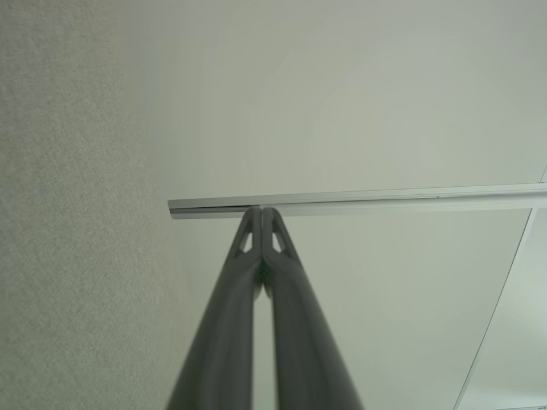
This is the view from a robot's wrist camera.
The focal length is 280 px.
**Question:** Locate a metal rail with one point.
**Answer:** <389, 200>

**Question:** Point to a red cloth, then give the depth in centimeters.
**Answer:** not in frame

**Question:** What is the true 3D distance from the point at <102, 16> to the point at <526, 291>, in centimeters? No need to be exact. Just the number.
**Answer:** 124

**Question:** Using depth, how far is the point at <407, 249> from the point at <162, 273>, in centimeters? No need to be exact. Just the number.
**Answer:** 70

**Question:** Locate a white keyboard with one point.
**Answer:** can't see any white keyboard

